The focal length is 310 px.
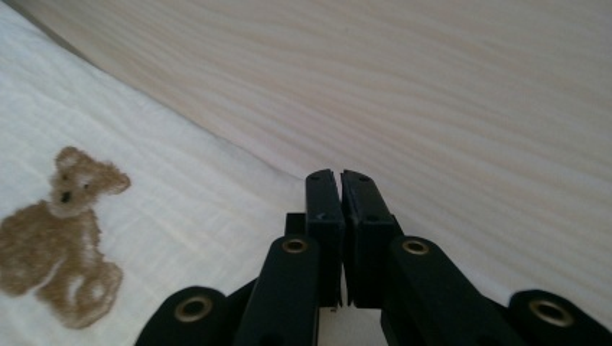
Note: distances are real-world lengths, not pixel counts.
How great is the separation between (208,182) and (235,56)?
86 mm

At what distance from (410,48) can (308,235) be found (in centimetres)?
15.9

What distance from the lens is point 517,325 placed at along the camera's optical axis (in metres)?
0.05

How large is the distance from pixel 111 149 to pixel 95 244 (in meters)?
0.05

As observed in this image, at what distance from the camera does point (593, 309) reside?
0.12 m

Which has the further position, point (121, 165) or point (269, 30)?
point (269, 30)

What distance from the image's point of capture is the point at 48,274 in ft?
0.41

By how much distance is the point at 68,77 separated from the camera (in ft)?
0.60

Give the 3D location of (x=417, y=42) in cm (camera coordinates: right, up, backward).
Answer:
(6.9, 8.1, -19.3)

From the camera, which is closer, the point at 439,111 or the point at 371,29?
the point at 439,111

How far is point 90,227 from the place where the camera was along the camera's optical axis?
13.6 centimetres

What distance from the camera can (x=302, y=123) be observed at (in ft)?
0.53

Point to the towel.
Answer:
(179, 201)

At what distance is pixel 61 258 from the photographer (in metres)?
0.13

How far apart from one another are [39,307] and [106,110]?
100 millimetres

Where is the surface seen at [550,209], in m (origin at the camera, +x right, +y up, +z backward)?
(0.106, -0.016, -0.135)

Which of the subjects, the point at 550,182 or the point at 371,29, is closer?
the point at 550,182

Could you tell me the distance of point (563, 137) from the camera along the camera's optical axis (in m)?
0.15
